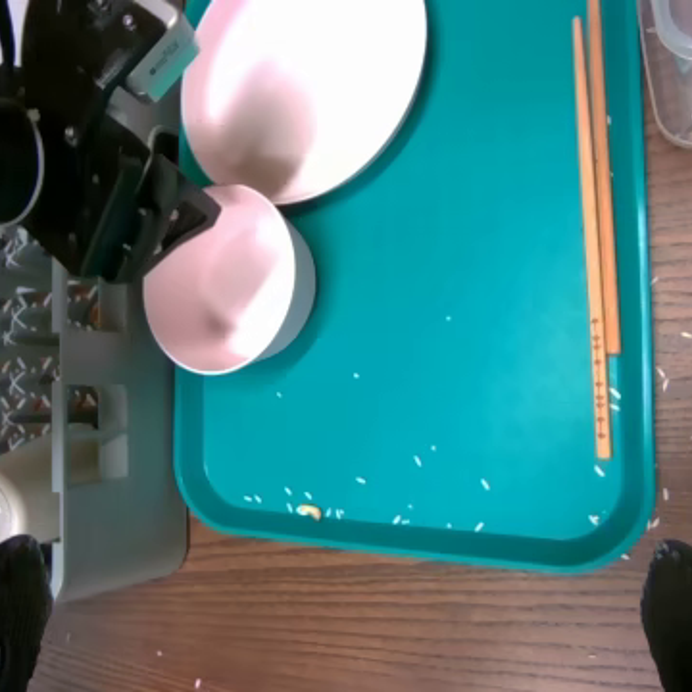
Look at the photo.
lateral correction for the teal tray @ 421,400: Right
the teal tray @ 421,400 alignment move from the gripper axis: Right by 4.6 centimeters / down by 11.4 centimeters
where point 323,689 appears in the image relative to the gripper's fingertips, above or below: Below
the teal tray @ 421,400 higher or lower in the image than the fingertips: Higher
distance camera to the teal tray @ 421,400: 37.1 centimeters
